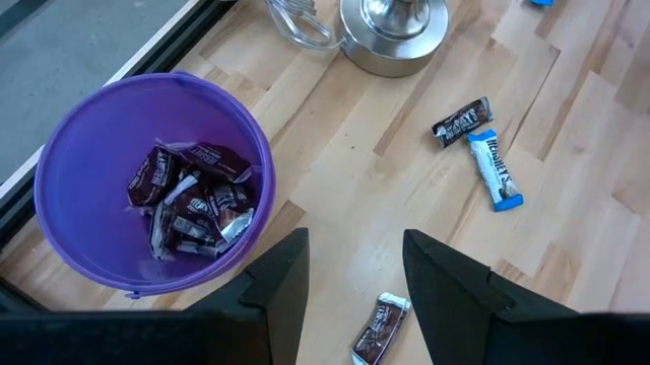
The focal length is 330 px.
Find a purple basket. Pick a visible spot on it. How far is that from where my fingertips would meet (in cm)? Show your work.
Where the fingertips would meet: at (358, 243), depth ~ 11.0 cm
Purple basket: at (170, 106), depth ~ 25.7 cm
Ahead = object depth - fingertip depth = 25.7 - 11.0 = 14.7 cm
Right of the fingertips ~ -13.4 cm
Down from the fingertips ~ -8.1 cm
Total distance = sqrt(ahead**2 + right**2 + down**2) = sqrt(14.7**2 + (-13.4)**2 + (-8.1)**2) = 21.5 cm
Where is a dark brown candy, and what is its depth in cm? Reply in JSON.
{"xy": [472, 116], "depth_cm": 36.8}
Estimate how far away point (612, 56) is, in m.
0.429
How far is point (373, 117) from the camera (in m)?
0.368
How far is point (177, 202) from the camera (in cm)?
27.9
